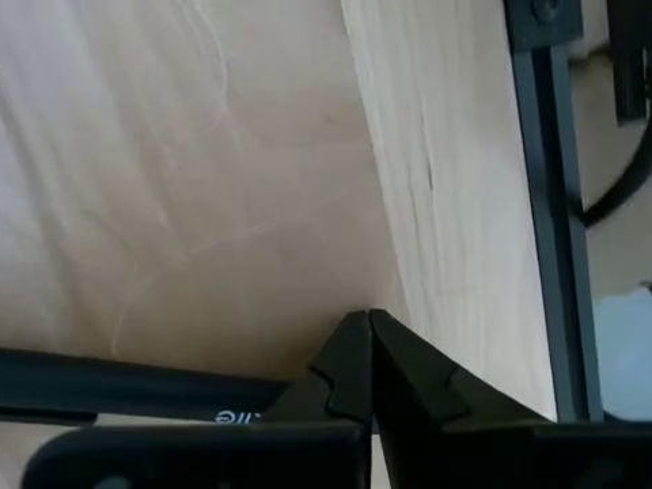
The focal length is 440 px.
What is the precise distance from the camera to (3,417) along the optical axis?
8.8 centimetres

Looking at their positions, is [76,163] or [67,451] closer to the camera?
[67,451]

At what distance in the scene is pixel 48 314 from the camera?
0.301ft

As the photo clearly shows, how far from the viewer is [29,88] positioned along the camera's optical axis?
0.083 m

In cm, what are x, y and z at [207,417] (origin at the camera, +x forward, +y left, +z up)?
(9.6, 2.6, -3.8)

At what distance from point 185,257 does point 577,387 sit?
131 mm

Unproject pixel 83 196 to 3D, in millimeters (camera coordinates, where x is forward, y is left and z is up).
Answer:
(89, 50, 10)

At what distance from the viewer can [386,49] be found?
100 mm

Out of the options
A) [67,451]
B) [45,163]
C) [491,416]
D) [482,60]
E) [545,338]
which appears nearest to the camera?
[67,451]

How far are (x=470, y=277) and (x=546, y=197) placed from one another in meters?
0.031

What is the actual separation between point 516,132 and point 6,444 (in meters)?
0.139

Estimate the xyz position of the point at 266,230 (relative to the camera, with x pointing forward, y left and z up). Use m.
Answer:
(0.101, 0.014, 0.003)

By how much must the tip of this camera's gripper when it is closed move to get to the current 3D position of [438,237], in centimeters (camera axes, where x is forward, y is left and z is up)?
(0.5, -2.0, 2.2)

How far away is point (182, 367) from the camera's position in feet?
0.334

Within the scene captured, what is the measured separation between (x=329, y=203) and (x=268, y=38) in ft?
0.124

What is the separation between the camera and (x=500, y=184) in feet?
0.382

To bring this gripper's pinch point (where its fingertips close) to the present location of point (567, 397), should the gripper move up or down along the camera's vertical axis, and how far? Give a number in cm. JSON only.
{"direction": "down", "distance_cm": 3.0}

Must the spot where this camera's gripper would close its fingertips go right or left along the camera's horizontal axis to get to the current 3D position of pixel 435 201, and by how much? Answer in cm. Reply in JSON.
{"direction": "right", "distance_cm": 1.8}

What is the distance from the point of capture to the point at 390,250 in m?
0.111

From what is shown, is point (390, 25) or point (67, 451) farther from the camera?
point (390, 25)

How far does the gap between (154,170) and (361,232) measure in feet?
0.161

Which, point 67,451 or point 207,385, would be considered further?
point 207,385

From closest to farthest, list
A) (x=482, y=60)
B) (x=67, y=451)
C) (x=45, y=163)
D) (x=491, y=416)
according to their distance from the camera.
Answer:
1. (x=67, y=451)
2. (x=491, y=416)
3. (x=45, y=163)
4. (x=482, y=60)

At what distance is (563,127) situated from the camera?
119mm

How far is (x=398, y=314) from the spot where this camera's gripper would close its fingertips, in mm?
11

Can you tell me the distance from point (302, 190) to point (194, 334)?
4.2 cm

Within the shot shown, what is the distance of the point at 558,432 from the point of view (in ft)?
0.113
